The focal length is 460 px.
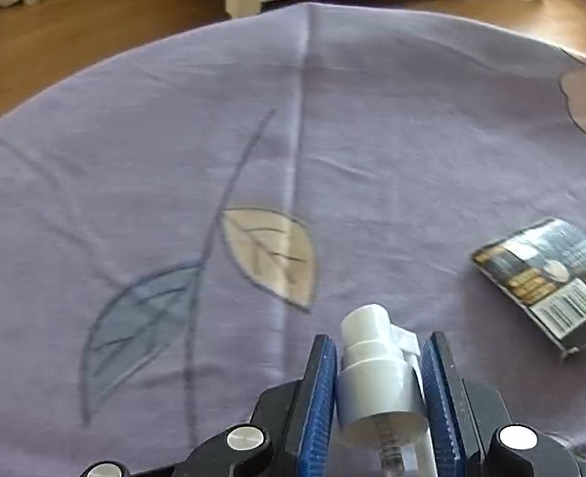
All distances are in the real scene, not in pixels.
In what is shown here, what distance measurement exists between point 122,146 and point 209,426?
0.409 feet

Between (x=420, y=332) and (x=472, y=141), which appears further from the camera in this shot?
(x=472, y=141)

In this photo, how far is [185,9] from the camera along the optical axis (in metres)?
1.560

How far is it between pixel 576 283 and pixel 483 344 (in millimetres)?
46

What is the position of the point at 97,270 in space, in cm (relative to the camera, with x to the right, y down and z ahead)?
(-6.9, 1.1, 15.1)

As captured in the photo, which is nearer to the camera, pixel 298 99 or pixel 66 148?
pixel 66 148

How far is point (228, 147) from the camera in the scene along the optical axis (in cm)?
19.4

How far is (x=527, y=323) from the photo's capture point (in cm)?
14.2

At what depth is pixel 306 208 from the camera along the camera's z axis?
17.5cm

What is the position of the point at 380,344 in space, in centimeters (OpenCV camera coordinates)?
(2.2, 2.7, 11.2)

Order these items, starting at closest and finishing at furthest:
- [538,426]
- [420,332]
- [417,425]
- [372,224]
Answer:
[417,425]
[538,426]
[420,332]
[372,224]

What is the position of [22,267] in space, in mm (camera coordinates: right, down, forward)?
(-100, 10, 148)

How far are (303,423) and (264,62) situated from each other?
0.644ft

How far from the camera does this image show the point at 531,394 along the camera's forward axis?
0.125 metres

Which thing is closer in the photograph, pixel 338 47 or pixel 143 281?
pixel 143 281

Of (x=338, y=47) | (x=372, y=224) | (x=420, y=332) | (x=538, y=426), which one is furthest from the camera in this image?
(x=338, y=47)

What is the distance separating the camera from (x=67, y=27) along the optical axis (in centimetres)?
152.1

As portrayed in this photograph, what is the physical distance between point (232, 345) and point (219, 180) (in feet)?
0.233

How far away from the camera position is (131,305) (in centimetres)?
14.4

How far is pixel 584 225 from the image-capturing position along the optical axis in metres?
0.176

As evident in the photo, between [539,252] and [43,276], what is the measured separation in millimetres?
184

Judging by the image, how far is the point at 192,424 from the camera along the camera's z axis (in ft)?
0.397

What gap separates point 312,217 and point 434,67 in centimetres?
13.0
